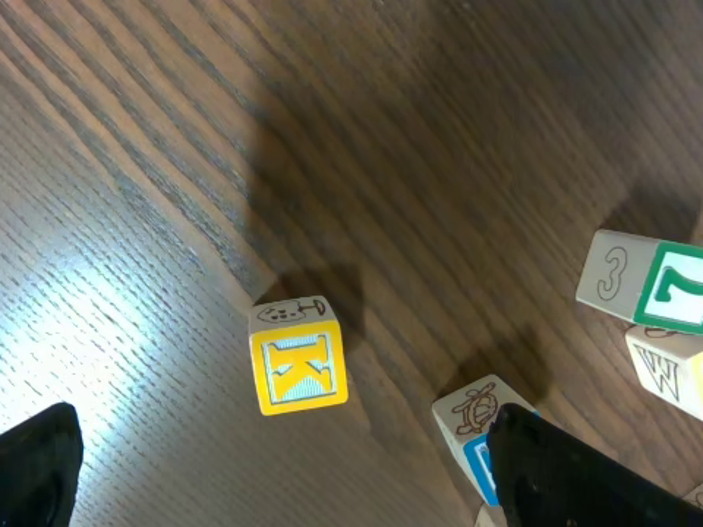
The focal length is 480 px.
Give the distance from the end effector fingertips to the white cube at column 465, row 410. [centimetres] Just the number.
11.6
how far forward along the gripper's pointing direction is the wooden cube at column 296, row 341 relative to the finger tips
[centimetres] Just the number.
5.7
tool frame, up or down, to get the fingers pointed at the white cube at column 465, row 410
down
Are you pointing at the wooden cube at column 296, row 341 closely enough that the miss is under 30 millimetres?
Yep
